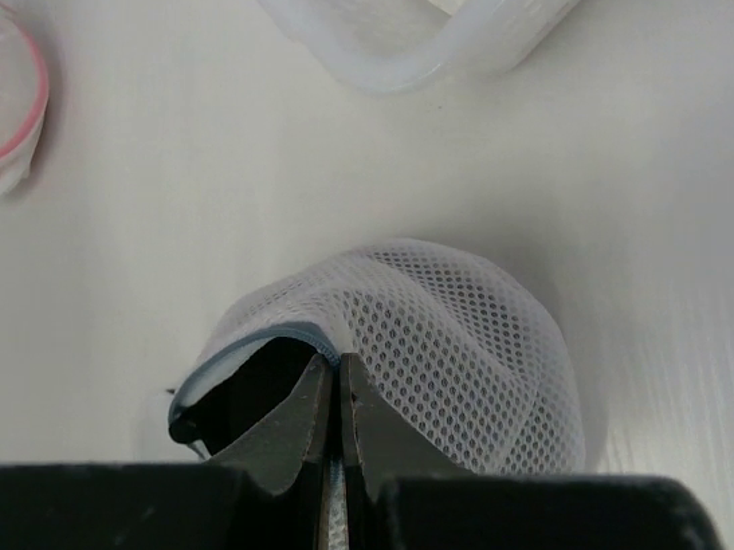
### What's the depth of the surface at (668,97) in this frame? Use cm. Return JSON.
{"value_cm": 22.2}

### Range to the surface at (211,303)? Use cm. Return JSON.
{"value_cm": 37.3}

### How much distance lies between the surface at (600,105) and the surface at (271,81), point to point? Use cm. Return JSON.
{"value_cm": 20.8}

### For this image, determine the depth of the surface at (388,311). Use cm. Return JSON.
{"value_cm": 16.6}

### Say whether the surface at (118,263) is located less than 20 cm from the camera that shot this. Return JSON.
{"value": false}

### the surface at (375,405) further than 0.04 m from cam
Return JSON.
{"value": true}

